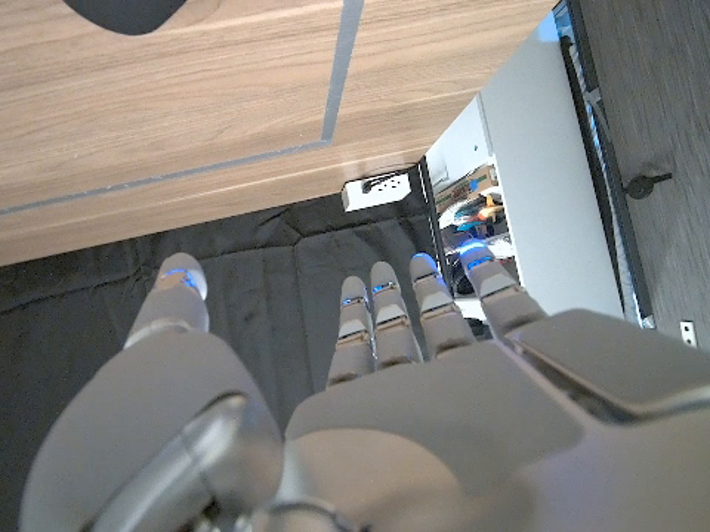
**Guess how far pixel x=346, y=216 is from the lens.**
~0.87 m

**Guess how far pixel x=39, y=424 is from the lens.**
~0.73 m

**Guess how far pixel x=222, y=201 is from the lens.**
~0.62 m

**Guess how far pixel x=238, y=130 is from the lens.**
~0.41 m

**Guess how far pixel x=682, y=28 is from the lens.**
~1.36 m

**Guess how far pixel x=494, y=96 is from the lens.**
~1.73 m

